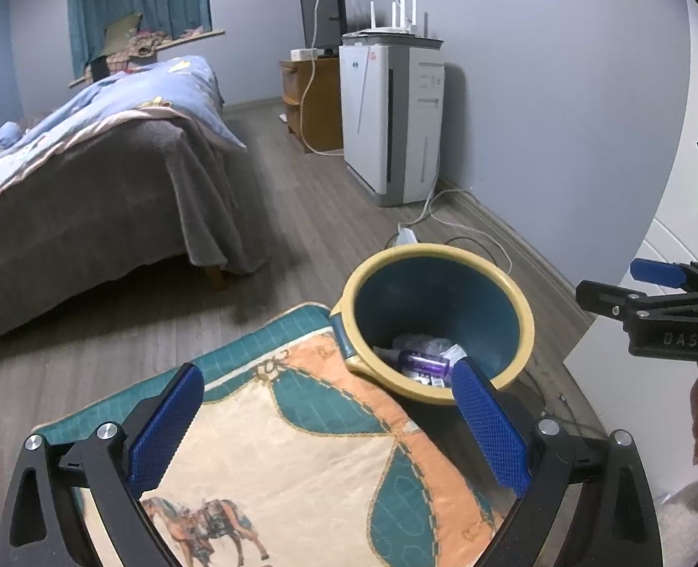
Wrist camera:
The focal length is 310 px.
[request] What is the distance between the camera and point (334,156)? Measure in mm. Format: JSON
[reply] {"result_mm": 1449}
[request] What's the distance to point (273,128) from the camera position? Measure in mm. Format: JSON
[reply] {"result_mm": 1903}
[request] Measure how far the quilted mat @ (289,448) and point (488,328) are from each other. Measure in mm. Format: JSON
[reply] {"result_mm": 349}
